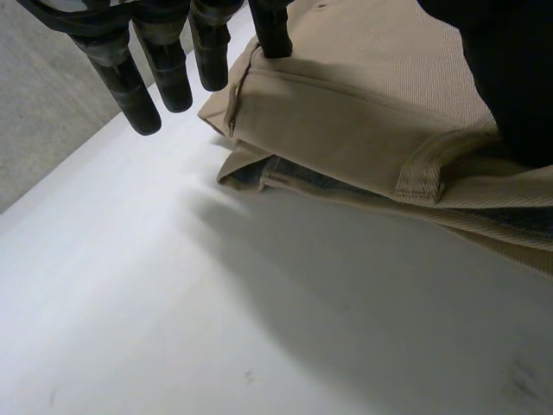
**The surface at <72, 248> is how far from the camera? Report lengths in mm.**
Approximately 352 millimeters.

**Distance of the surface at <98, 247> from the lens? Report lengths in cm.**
The surface at <98, 247> sits about 33.3 centimeters away.

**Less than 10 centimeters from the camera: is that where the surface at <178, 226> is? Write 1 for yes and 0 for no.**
0

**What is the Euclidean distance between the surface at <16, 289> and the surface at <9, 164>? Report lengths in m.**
0.300 meters

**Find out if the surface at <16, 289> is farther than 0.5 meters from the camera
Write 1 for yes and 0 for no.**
0

